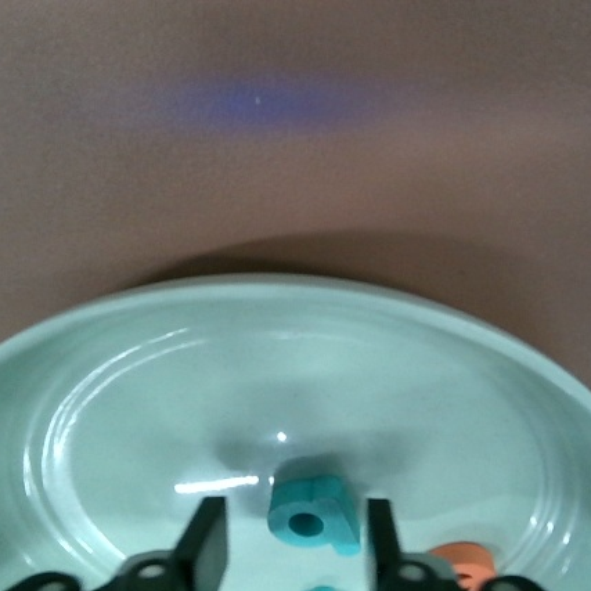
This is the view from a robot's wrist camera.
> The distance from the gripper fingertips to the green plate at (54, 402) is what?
7.9 centimetres.
